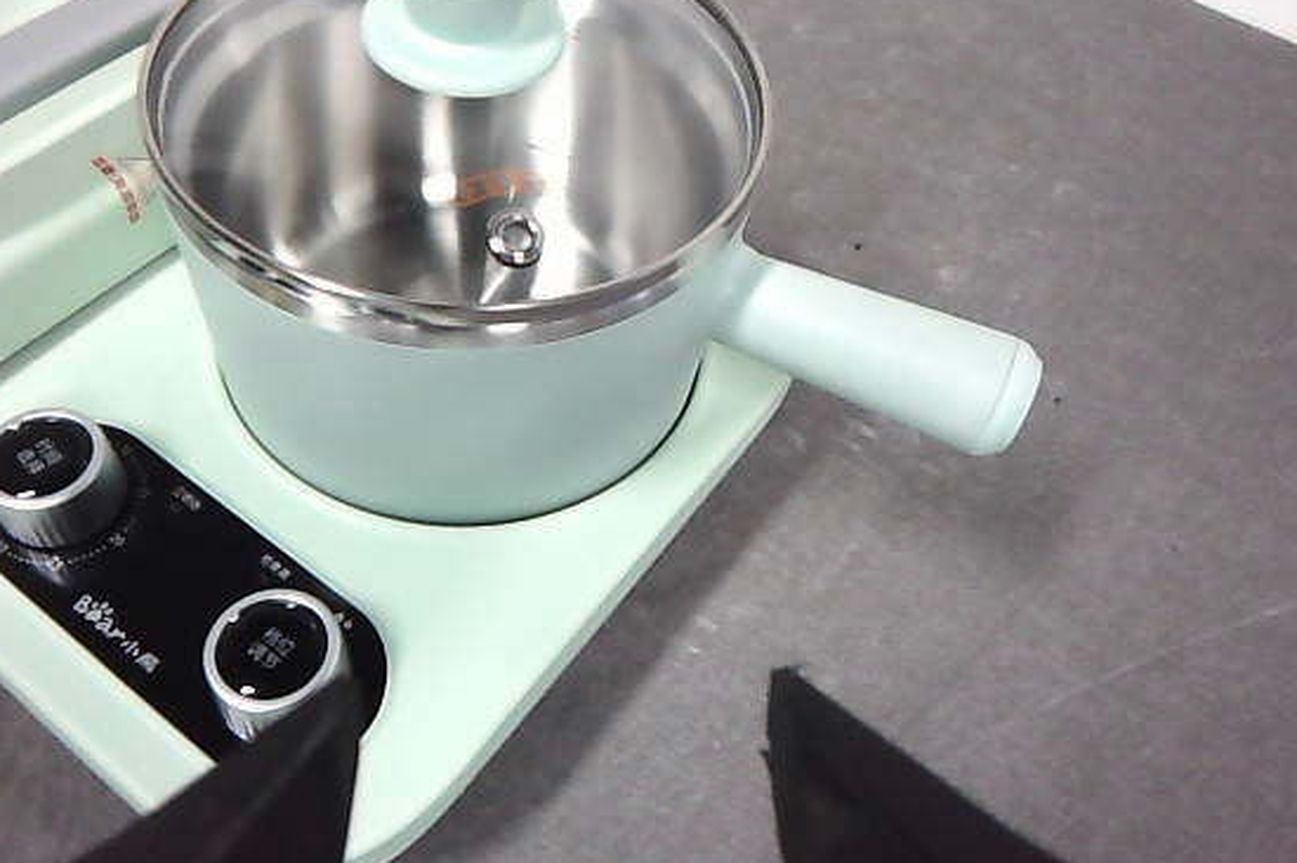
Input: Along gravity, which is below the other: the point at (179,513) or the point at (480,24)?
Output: The point at (179,513).
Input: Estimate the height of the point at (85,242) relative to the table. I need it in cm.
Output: 8.2 centimetres.
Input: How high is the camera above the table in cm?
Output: 31.7 centimetres.
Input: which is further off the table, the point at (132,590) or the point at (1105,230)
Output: The point at (132,590).
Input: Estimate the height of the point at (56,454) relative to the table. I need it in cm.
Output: 7.7 centimetres.
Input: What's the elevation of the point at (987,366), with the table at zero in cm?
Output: 12.0 centimetres.
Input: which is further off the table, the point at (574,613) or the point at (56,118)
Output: The point at (56,118).
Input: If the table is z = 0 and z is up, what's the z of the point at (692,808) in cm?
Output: 0.0 centimetres.
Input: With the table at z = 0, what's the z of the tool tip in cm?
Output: 19.9 centimetres.
